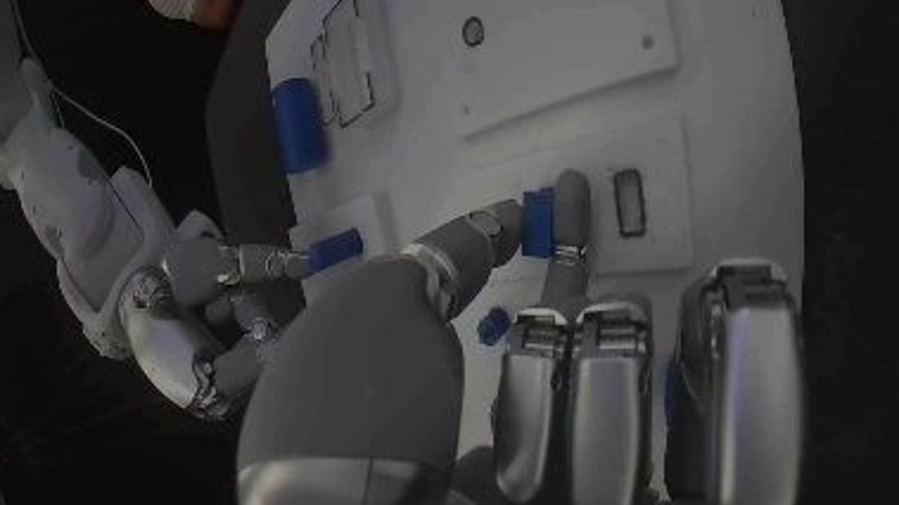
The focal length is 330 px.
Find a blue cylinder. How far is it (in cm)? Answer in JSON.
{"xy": [295, 103], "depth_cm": 20.5}
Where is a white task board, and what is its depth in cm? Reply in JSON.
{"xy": [572, 3], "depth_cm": 11.5}
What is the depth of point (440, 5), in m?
0.146
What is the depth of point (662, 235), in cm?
11.9
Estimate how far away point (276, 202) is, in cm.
30.7
